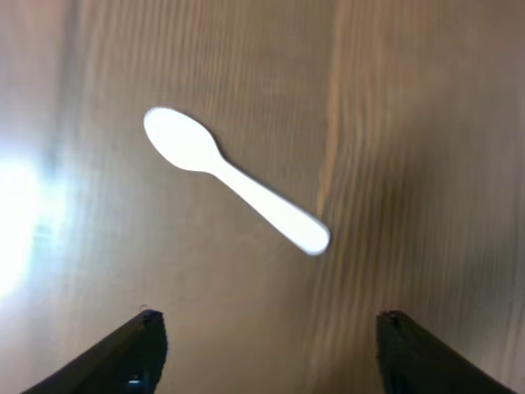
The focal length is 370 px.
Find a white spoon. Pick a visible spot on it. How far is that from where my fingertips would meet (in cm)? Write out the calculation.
Where the fingertips would meet: pixel (262, 330), depth ≈ 9.5 cm
White spoon: pixel (181, 140), depth ≈ 25.8 cm
Forward = object depth − fingertip depth = 25.8 − 9.5 = 16.3 cm
Right of the fingertips ≈ -5.9 cm
Down from the fingertips ≈ -7.7 cm
Total distance = √(forward² + right² + down²) = √(16.3² + (-5.9)² + (-7.7)²) = 19.0 cm
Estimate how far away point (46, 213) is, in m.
0.241
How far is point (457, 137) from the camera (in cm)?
31.3
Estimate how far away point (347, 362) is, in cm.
29.7
